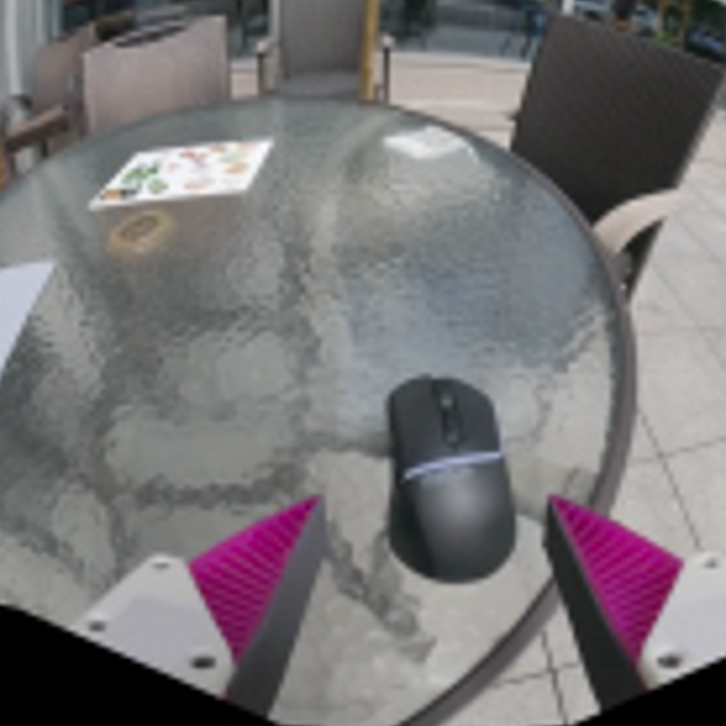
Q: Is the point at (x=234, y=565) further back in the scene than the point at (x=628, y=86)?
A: no
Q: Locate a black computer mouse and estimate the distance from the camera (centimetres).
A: (x=455, y=476), 20.1 cm
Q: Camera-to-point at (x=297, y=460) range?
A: about 25.0 cm
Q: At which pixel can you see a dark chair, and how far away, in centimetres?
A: (x=607, y=118), 87.1 cm
